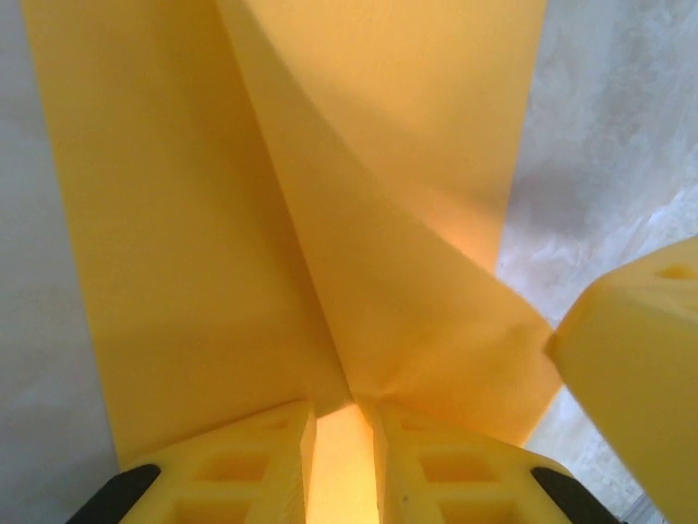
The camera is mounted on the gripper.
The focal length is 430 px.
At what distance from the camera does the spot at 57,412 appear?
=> 62 millimetres
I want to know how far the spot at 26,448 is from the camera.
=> 61 millimetres
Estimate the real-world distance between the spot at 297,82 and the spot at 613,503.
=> 408 millimetres
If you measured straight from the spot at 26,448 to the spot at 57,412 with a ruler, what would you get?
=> 6 millimetres
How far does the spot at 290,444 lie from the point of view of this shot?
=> 70 millimetres
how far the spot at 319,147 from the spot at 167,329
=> 39 millimetres
